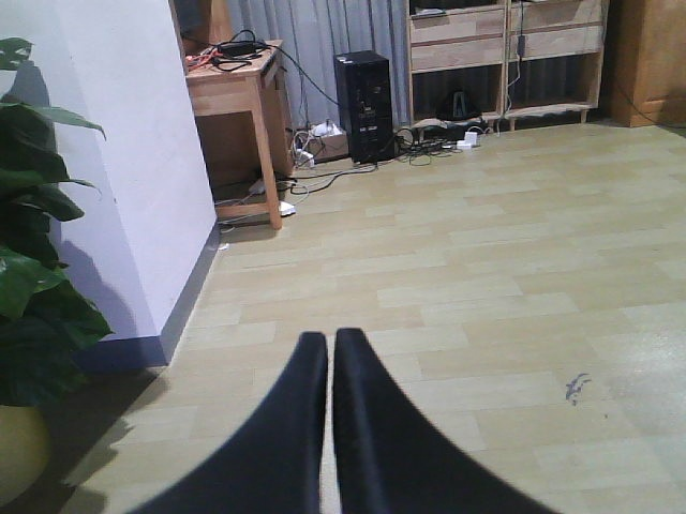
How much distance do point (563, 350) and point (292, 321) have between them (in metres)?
0.810

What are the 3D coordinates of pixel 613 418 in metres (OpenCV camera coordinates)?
(0.653, 0.423, 1.236)

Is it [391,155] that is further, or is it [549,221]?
[391,155]

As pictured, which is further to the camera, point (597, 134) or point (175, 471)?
point (597, 134)

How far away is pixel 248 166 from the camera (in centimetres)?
310.0

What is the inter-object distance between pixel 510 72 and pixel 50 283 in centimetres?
299.2

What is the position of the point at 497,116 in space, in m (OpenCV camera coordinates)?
(1.060, -0.752, 3.376)

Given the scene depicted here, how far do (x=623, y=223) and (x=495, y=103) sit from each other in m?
1.551

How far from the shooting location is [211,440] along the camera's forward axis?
4.311 feet

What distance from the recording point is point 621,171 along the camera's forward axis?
2.620 m

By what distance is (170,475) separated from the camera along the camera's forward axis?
1.232 meters

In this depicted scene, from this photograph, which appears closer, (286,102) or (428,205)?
(428,205)

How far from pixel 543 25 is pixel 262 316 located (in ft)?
8.208

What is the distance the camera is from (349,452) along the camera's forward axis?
0.084 meters

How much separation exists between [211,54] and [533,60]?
87.18 inches

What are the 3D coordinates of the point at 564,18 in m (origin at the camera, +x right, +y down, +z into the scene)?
(1.362, -1.261, 3.119)

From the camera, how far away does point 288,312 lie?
1790 millimetres

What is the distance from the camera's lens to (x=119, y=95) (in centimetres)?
148.1

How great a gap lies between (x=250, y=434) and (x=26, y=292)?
0.977m

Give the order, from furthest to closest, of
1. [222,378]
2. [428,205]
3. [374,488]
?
[428,205] > [222,378] > [374,488]

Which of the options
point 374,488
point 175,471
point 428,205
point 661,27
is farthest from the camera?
point 661,27

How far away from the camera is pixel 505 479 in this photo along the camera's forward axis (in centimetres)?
112.1

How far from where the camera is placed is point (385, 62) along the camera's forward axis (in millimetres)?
2932
